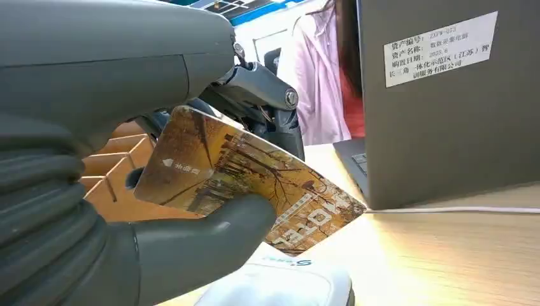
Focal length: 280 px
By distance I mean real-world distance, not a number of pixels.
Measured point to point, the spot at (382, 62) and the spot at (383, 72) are eight millimetres apart.
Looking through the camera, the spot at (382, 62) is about two hundred ten millimetres away.
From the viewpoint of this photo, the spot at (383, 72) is two hundred fourteen millimetres away.
